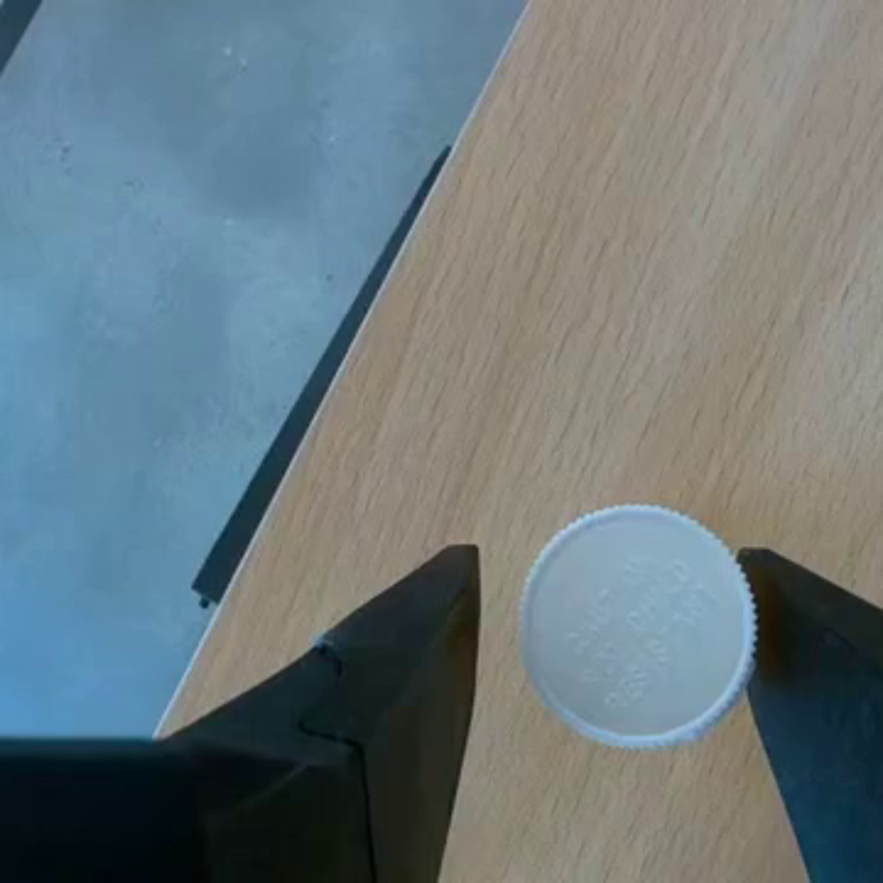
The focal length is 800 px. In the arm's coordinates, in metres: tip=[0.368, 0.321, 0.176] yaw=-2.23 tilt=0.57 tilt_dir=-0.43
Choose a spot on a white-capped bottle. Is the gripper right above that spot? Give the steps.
White-capped bottle: at (636, 624)
Going straight down, the gripper lands at: (623, 586)
Offset right in the picture ≈ 0.003 m
Offset up in the picture ≈ -0.005 m
Picture right, in the arm's axes = (cos(yaw), sin(yaw)) = (cos(-2.23), sin(-2.23)) = (-0.612, -0.790)
Picture up, in the arm's axes = (-sin(yaw), cos(yaw)) = (0.790, -0.612)
Move = offset right × picture right + offset up × picture up = 0.003 × (-0.612, -0.790) + (-0.005) × (0.790, -0.612) = (-0.006, 0.001) m
Target = tip + move = (0.368, 0.321) + (-0.006, 0.001) = (0.362, 0.322) m
Length of the move = √((-0.006)² + 0.001²) = 0.006 m
Lined up (within 0.02 m)? 0.006 < 0.02, so yes
